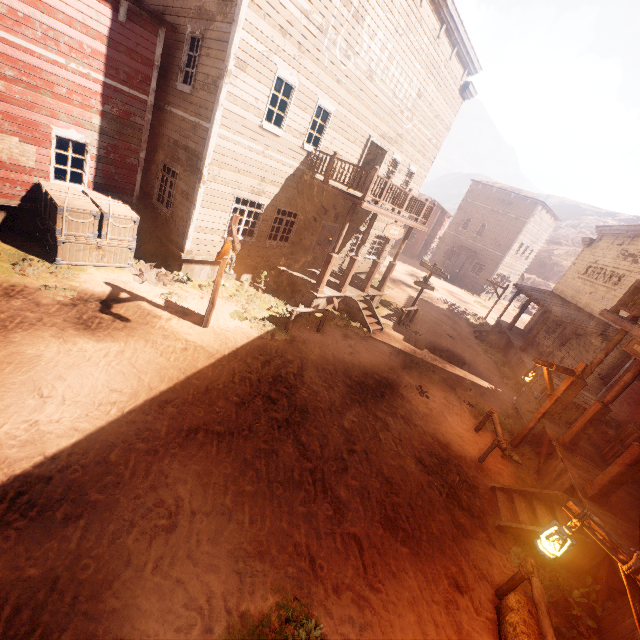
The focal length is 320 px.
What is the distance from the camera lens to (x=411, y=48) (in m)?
13.1

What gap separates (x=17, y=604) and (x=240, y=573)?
2399mm

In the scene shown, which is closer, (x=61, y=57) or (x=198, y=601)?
(x=198, y=601)

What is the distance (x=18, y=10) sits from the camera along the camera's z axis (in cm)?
765

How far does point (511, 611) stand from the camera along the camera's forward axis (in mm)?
5023

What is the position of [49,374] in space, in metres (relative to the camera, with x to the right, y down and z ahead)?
(-5.07, 1.02, 6.00)

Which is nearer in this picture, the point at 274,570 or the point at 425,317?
the point at 274,570

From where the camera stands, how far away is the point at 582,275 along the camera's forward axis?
19.5m

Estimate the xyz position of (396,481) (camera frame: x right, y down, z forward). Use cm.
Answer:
(168, 355, 703)

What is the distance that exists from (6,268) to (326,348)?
29.9 ft

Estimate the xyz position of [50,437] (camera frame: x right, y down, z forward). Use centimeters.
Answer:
(-422, 184, 502)

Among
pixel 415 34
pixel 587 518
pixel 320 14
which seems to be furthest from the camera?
pixel 415 34

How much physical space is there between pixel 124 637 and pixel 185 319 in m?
7.05

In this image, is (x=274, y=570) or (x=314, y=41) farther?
(x=314, y=41)

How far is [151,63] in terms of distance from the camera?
389 inches

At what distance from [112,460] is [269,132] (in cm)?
1031

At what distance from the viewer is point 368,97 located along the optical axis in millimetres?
12875

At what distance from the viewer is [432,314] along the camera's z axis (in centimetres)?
2136

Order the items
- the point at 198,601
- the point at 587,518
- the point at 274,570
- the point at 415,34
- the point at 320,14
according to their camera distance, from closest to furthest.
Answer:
the point at 587,518 < the point at 198,601 < the point at 274,570 < the point at 320,14 < the point at 415,34

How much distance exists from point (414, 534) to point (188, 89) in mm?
13187

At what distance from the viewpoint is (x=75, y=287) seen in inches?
340

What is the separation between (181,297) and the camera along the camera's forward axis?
34.0ft

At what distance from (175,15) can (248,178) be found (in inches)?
207
